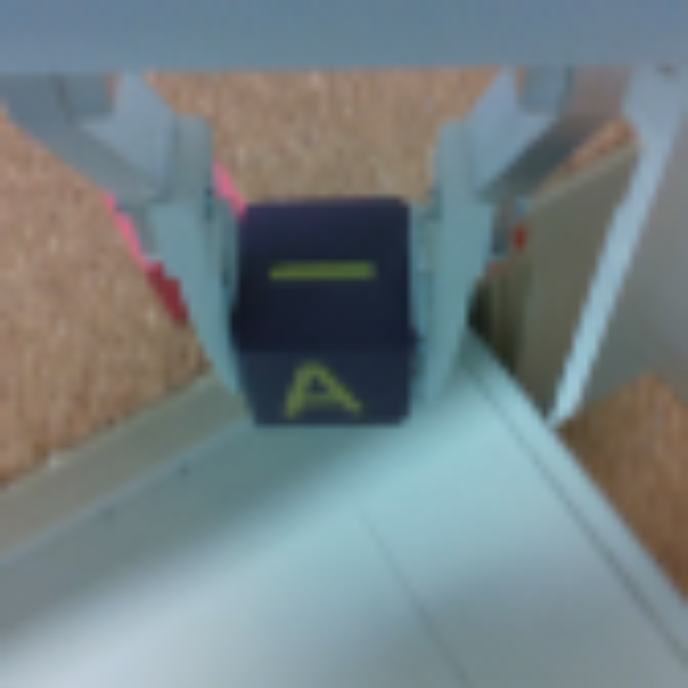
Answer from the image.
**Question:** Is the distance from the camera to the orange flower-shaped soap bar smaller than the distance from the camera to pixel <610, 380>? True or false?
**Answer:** No orange flower-shaped soap bar in this image.

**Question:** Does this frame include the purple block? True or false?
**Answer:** True.

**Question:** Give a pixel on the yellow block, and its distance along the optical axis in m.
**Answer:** Not in this picture.

